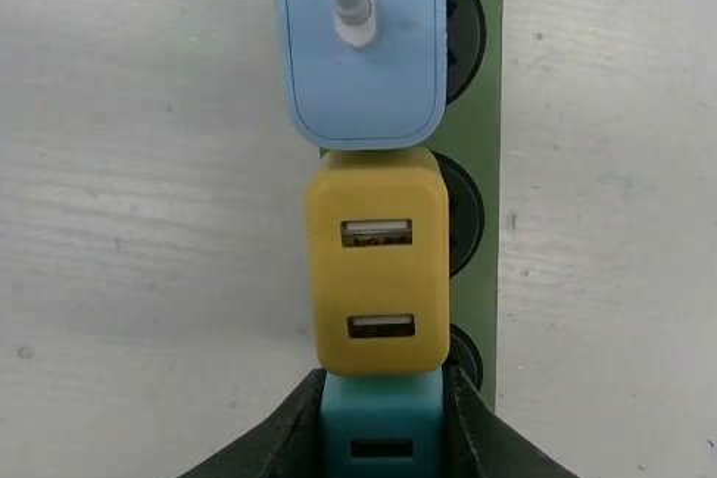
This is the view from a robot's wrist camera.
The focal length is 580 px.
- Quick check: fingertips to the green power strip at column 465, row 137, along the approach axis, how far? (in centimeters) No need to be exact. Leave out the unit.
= 4
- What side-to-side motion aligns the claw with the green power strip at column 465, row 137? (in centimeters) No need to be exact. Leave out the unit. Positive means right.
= 2
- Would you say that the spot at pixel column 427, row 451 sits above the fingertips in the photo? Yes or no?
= No.
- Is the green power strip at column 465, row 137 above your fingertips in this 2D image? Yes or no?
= Yes.
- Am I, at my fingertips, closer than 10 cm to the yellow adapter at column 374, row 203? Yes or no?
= Yes.
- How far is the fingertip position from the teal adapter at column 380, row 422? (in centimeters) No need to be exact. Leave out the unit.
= 4
